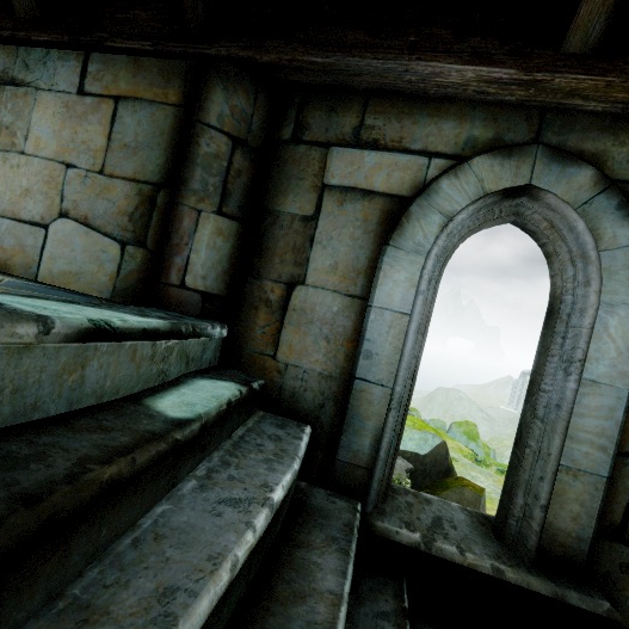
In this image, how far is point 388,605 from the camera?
69.3 inches

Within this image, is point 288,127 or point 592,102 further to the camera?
point 288,127

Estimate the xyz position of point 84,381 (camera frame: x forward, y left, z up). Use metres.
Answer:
(1.12, 0.71, -0.20)

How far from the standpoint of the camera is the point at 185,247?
2.15 m

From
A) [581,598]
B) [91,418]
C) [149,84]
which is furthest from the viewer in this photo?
[149,84]

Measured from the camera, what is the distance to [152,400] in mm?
1365

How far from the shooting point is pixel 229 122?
2.19 m

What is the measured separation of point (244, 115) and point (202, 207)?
0.61m

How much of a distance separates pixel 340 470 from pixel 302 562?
0.77 metres

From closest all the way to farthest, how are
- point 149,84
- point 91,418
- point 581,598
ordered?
1. point 91,418
2. point 581,598
3. point 149,84

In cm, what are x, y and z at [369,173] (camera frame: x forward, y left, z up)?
(225, -31, 82)

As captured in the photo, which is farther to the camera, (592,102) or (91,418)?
(592,102)

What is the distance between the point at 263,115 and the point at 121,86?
887 millimetres

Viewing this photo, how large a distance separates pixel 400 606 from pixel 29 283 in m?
2.52

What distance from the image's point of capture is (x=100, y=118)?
2266 mm

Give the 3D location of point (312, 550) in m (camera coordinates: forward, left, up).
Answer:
(1.56, 0.01, -0.96)

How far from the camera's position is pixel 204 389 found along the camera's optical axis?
1.62m

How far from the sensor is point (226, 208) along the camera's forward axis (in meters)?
2.25

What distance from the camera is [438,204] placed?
7.10 feet

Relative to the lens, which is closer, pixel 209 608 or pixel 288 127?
pixel 209 608

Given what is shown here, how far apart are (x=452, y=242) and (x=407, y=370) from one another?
780 millimetres

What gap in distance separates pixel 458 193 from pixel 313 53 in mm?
1071

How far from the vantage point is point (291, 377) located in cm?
229
